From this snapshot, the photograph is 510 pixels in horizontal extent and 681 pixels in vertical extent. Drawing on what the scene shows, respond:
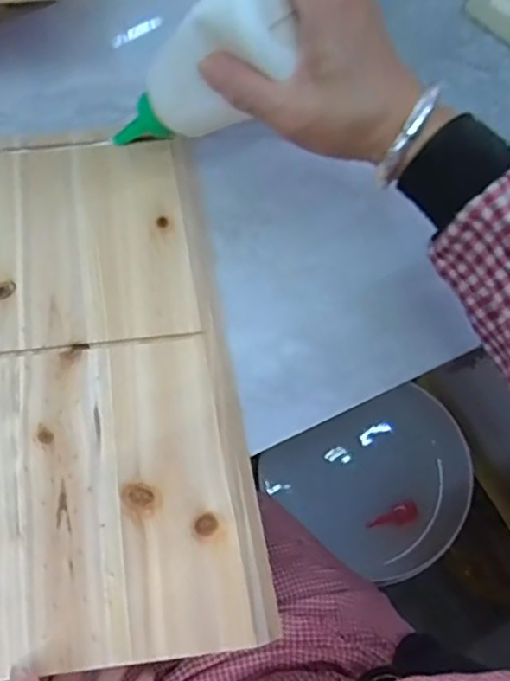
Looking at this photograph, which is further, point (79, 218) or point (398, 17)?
point (398, 17)

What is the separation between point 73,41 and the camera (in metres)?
0.486

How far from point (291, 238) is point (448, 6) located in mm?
234

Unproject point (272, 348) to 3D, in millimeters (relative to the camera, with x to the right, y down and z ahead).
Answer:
(12, 7, 439)

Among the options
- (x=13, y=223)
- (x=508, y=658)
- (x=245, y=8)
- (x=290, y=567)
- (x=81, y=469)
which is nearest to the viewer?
(x=245, y=8)

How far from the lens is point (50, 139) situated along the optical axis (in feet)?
1.480

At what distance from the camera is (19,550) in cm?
36.8

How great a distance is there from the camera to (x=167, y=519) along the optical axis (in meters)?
0.380

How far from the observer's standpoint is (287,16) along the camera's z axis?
344mm

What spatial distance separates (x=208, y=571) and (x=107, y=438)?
0.106 metres

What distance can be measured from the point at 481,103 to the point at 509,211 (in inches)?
8.79

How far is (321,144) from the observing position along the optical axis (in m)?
0.356

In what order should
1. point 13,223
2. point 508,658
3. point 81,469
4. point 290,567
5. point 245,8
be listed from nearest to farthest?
point 245,8 < point 81,469 < point 13,223 < point 290,567 < point 508,658

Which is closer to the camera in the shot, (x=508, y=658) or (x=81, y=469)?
(x=81, y=469)

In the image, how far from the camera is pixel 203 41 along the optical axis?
1.180 ft

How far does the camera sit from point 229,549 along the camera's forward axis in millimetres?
378

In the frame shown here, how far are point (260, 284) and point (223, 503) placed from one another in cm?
16.0

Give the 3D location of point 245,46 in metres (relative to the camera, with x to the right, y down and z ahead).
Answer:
(-0.006, -0.152, 0.346)

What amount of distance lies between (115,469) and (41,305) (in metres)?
0.121

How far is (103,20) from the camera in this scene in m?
0.490

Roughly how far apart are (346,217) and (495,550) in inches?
26.03

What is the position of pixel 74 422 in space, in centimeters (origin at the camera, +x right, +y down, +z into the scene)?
(-11.6, 5.3, 39.4)
